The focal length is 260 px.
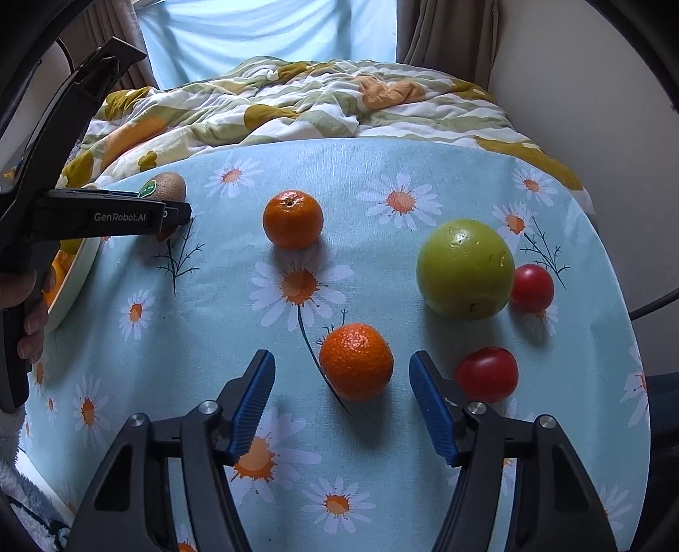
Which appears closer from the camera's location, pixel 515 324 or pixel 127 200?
pixel 127 200

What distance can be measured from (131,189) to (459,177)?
34.8 centimetres

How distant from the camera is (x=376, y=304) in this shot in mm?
147

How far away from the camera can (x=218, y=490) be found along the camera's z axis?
1.60 inches

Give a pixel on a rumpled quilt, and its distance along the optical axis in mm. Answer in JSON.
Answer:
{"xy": [297, 106], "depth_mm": 605}

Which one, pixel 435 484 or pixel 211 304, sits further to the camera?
pixel 211 304

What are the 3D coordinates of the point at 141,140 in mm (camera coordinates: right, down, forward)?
(-631, -475, 540)

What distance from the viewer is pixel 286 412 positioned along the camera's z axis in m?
0.123

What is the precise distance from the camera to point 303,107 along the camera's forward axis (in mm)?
578

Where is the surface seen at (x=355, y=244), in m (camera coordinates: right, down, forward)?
(0.010, -0.029, 0.165)

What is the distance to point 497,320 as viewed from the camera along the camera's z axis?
0.457 feet

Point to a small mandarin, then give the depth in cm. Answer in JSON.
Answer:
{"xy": [355, 361], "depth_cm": 9.9}

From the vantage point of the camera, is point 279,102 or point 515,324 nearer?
point 515,324

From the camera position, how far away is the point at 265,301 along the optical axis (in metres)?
0.150

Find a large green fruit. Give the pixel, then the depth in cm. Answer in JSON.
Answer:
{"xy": [465, 268], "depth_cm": 10.6}

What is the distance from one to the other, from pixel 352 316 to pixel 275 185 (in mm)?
124

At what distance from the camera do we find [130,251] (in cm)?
17.4

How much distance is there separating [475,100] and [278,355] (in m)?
0.921

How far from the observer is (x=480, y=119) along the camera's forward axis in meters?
0.510

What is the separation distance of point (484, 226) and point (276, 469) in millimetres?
163
